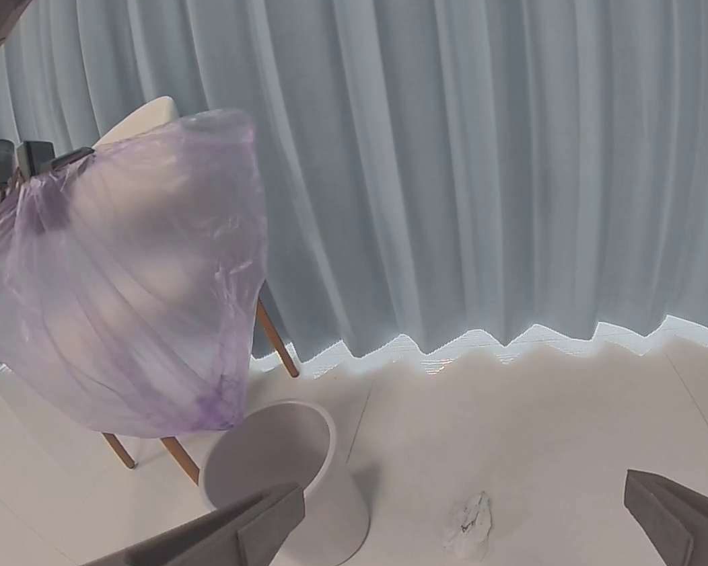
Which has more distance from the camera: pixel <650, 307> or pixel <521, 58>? pixel <650, 307>
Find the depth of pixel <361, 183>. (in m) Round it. 0.85
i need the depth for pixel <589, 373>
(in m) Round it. 0.70
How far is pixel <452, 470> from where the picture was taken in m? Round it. 0.61
